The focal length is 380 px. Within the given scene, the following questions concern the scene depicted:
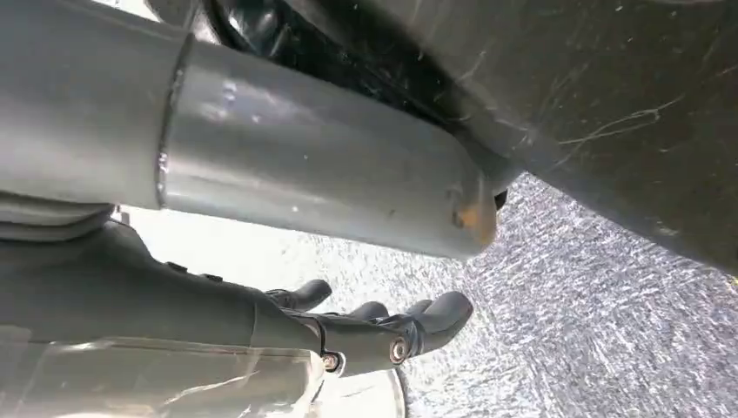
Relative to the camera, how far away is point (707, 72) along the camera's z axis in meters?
0.080

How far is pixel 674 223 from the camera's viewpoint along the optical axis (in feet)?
0.372

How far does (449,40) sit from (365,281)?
1.076 meters

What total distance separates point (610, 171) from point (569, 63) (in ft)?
0.116

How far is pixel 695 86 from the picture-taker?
81mm

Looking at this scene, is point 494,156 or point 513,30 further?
point 494,156

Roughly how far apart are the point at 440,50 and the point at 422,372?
98.1 centimetres

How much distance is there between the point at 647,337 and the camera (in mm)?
628

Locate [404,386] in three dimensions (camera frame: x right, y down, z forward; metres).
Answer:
(0.090, 0.456, 0.979)

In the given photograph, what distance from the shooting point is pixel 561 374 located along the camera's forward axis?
2.351 feet

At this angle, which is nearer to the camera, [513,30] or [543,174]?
[513,30]

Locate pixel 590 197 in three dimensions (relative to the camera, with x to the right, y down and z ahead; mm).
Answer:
(61, -4, 104)

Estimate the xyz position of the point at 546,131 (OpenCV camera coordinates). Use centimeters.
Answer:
(4.1, -1.8, 8.6)

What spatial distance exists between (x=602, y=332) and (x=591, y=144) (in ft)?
2.394

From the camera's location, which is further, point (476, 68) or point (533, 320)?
point (533, 320)

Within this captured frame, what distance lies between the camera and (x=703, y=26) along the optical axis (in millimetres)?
73

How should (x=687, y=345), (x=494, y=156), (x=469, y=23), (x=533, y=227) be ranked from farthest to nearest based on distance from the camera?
1. (x=533, y=227)
2. (x=687, y=345)
3. (x=494, y=156)
4. (x=469, y=23)

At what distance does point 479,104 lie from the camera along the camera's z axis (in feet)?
0.264

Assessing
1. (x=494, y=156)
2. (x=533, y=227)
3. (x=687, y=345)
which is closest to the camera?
(x=494, y=156)

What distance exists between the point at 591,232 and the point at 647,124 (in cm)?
70.8

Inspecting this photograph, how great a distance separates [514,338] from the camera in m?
0.786

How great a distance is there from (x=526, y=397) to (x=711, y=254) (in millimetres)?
755

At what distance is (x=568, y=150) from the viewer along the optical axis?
3.54 inches
